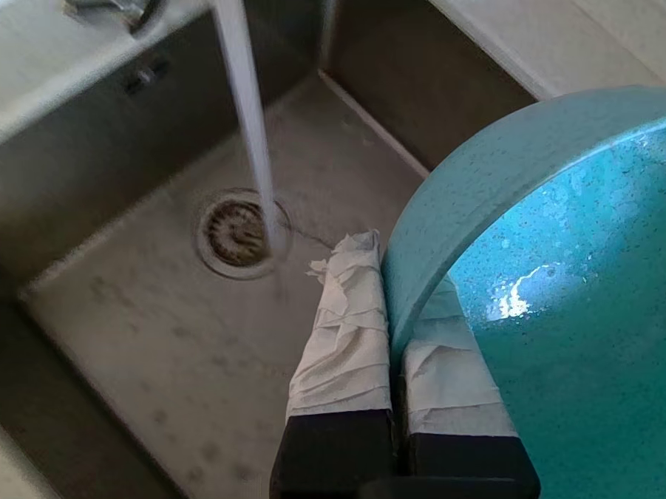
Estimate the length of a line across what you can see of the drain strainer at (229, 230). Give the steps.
Physical size ≈ 11.4 cm
Endpoints: (219, 192), (242, 278)
Apparent size = √((242 − 219)² + (278 − 192)²) = 89 px
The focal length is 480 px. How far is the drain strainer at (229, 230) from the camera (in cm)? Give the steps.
Distance = focal length × physical size ÷ apparent size = 480 × 11.4 ÷ 89 = 61.5 cm
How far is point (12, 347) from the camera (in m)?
0.424
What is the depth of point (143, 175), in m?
0.542
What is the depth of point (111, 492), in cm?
37.4
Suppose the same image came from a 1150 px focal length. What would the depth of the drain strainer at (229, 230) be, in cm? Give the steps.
Distance = focal length × physical size ÷ apparent size = 1150 × 11.4 ÷ 89 = 147.3 cm
